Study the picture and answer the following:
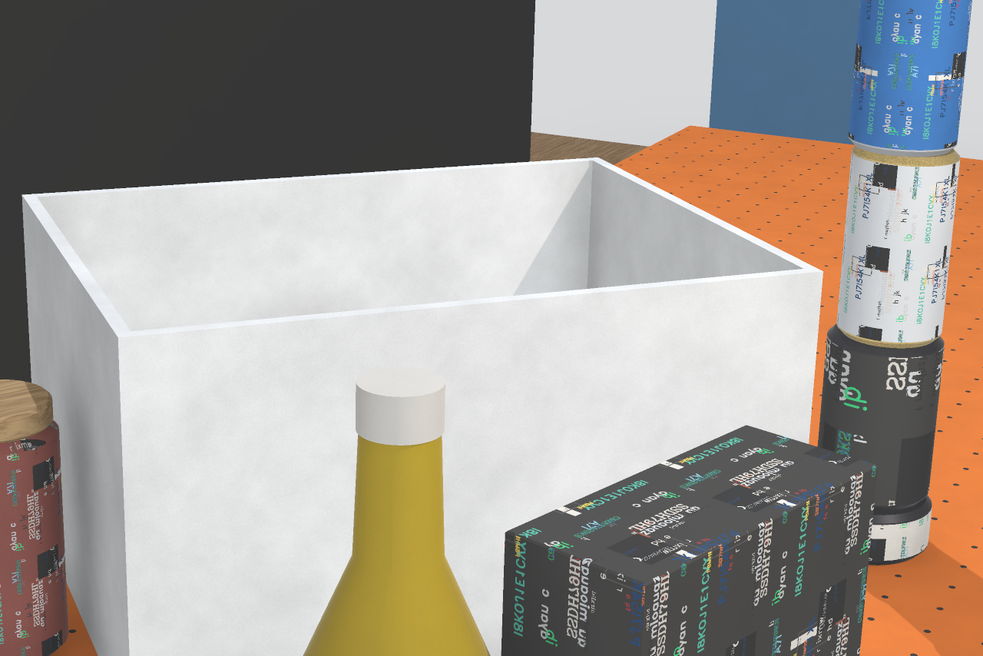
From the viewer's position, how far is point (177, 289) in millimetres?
1236

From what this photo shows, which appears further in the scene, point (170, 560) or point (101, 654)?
point (101, 654)

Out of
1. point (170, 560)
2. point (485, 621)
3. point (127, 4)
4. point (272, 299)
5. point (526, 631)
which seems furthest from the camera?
point (127, 4)

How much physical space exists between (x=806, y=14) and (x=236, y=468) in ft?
7.293

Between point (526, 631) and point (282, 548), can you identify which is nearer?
point (526, 631)

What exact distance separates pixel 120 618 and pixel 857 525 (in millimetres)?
425

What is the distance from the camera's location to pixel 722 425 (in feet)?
3.525

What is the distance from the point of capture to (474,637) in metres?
0.655

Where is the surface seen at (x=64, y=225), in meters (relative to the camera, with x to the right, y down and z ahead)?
(-0.270, -0.065, 1.195)

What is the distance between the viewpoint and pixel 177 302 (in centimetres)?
123.9

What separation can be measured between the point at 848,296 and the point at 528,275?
0.246 meters

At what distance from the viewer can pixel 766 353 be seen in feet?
3.515

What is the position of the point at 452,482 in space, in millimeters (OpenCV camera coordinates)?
(-21, 84, 1019)

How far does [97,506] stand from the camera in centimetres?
102.6

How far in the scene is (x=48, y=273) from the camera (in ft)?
3.652

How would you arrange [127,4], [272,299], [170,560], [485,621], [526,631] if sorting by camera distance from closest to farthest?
1. [526,631]
2. [170,560]
3. [485,621]
4. [272,299]
5. [127,4]

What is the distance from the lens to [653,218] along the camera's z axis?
124.3 centimetres

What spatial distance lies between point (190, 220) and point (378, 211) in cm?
12.8

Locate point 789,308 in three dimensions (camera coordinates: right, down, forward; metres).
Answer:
(0.169, -0.011, 1.068)

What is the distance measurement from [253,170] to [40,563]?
1.000 meters

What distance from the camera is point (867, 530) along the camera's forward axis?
2.482 ft

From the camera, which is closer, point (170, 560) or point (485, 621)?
point (170, 560)

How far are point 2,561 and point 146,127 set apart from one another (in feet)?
2.777
